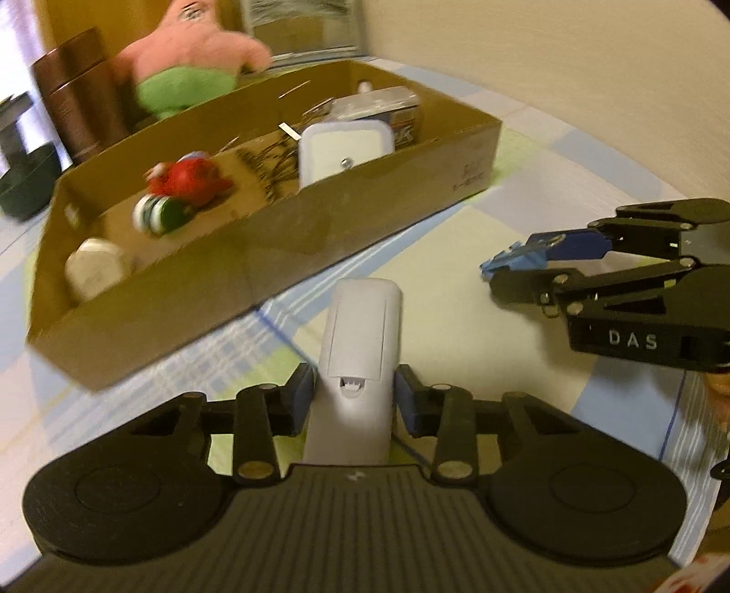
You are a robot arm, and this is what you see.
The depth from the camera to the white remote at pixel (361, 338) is 6.2 in.
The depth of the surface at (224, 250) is 6.1 in.
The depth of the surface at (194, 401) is 3.4 in.
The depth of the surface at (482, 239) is 8.9 in.
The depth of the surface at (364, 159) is 8.5 in.
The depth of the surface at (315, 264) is 8.0 in.
